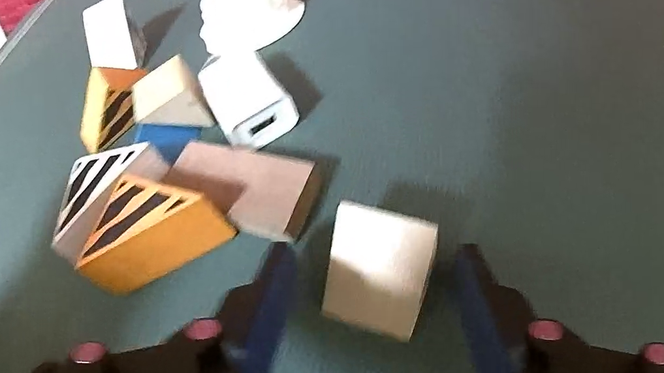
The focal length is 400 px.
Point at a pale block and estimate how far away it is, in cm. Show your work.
Pixel: (383, 254)
Endpoints: (329, 259), (426, 284)
Span in pixels = √((426 - 329)² + (284 - 259)²) = 100 px
Actual span ≈ 3.0 cm
Depth = focal length × actual span / span in pixels = 400 × 3.0 / 100 = 12.0 cm
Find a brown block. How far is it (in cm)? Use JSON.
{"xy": [151, 228], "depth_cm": 11.7}
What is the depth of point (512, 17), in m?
0.207
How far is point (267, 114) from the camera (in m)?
0.160
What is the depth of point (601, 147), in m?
0.149
